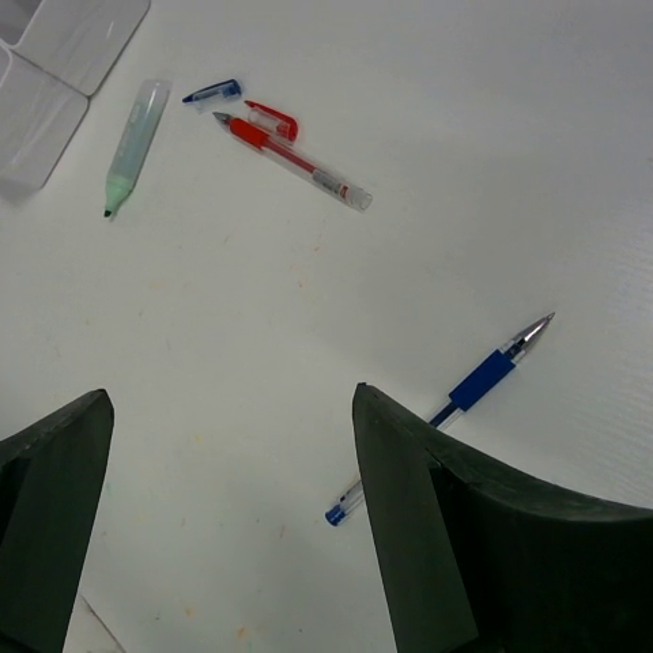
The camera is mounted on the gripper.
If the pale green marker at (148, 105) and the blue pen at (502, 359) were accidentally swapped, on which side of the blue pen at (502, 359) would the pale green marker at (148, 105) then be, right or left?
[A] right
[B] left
A

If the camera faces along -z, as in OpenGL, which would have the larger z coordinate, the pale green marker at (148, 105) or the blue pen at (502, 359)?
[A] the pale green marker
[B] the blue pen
B

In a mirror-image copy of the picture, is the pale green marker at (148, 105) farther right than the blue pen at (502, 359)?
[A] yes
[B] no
A

